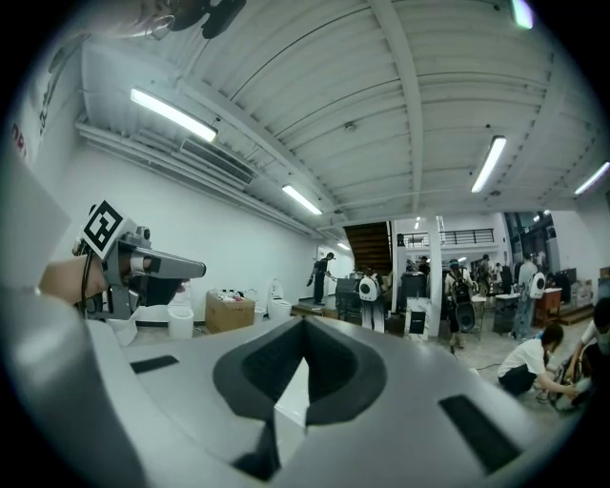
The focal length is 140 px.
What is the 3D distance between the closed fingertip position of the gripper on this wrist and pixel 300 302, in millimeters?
4761

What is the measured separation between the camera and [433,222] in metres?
2.716

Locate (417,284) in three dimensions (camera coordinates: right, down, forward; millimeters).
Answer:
(2575, 931, 2804)

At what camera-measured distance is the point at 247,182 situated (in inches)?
92.94

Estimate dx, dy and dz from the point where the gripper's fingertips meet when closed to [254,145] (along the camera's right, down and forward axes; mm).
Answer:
(-768, -1521, 1699)

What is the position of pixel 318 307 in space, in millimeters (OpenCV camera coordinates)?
(335, 1852, 4024)

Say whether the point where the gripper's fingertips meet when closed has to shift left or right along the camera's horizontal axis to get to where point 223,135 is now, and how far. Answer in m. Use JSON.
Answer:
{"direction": "left", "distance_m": 1.187}

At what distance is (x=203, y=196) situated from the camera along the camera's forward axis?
2.360 meters

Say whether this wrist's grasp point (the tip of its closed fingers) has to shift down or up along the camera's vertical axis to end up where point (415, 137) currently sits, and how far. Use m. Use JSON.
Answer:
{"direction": "up", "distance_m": 1.345}

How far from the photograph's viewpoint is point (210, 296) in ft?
7.172

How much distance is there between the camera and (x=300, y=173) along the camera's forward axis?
216.7 centimetres

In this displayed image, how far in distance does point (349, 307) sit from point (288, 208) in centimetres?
301.8

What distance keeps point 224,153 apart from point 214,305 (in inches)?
97.06

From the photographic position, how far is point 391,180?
2.323 meters

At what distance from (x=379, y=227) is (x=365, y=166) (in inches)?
95.29

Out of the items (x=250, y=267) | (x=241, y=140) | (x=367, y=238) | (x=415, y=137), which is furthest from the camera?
(x=367, y=238)

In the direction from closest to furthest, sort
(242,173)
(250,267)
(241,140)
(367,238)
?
(241,140) < (242,173) < (250,267) < (367,238)

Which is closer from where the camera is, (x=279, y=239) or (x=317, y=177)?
(x=317, y=177)

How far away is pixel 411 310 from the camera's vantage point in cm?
222.3

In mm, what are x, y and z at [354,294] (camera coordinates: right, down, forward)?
(1041, 1105, 3032)

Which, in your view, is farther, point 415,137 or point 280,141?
point 280,141

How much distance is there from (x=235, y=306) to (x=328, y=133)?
2.809 metres

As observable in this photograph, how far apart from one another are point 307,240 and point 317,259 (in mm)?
938

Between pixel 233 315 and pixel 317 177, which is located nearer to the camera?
pixel 233 315

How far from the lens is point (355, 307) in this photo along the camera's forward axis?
129.31 inches

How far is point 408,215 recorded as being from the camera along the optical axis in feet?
10.130

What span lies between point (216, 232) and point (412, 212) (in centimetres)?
443.9
